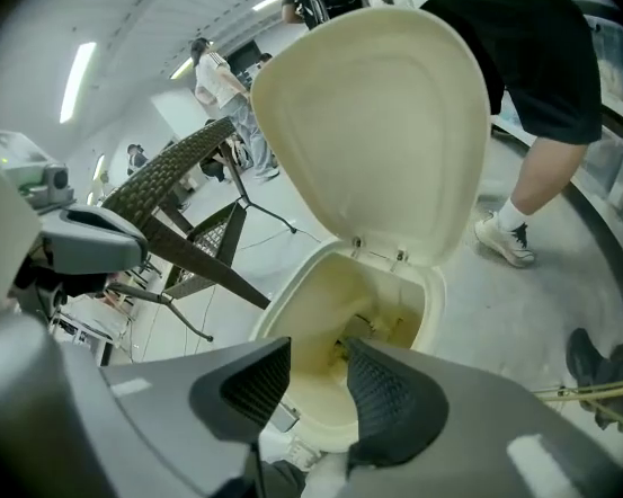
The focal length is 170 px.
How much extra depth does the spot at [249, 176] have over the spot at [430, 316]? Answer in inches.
Around 79.8 in, I think.
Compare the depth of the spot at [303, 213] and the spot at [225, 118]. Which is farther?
I think the spot at [303, 213].
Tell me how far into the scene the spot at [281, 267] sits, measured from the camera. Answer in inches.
Roughly 35.3 in from the viewpoint.
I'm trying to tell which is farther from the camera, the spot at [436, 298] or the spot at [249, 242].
Looks like the spot at [249, 242].
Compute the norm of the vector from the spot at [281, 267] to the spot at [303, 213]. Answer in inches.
My estimate is 15.8 in.
